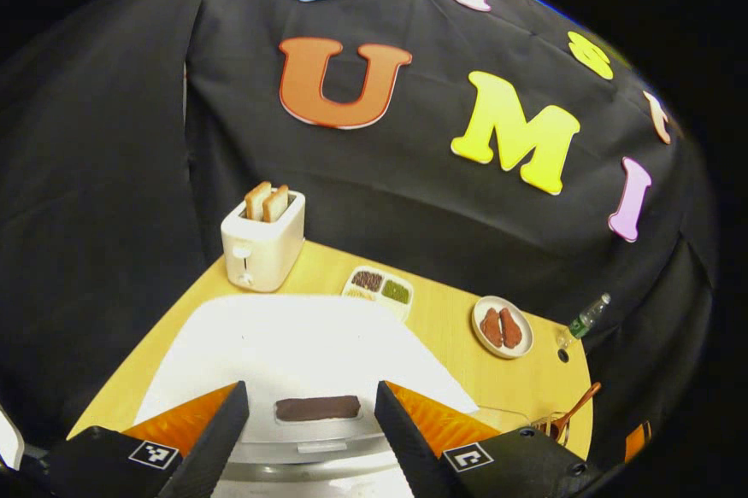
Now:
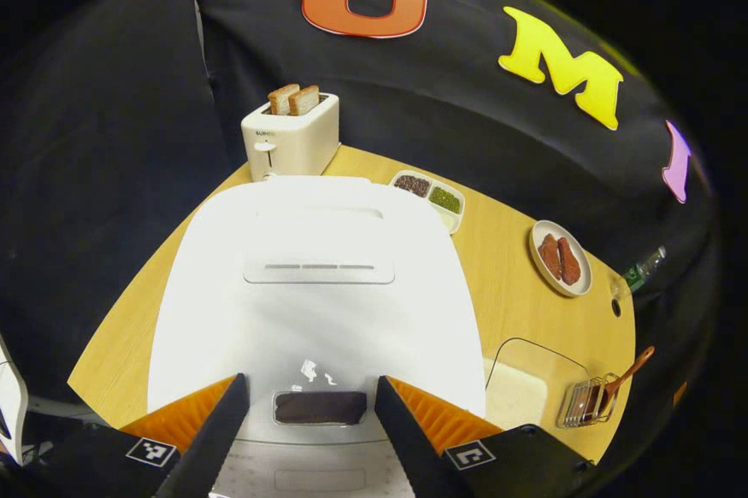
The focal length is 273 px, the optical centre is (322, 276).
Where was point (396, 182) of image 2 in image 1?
[353, 279]
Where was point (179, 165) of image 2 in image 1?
[156, 246]
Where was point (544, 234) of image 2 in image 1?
[486, 309]
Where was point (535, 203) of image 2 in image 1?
[478, 281]
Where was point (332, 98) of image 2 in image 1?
[300, 198]
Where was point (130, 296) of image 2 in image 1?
[123, 376]
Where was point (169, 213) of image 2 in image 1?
[144, 291]
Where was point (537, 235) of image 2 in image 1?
[479, 311]
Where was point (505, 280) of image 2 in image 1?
[450, 357]
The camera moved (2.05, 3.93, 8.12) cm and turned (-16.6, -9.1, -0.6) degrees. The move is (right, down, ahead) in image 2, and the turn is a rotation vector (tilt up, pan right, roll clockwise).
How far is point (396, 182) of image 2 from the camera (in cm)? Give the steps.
Match in image 1: (353, 279)
Lens distortion: too large to triangulate
Estimated depth: about 50.8 cm
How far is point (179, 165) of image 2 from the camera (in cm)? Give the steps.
Match in image 1: (156, 246)
Lens distortion: too large to triangulate
Estimated depth: about 60.9 cm
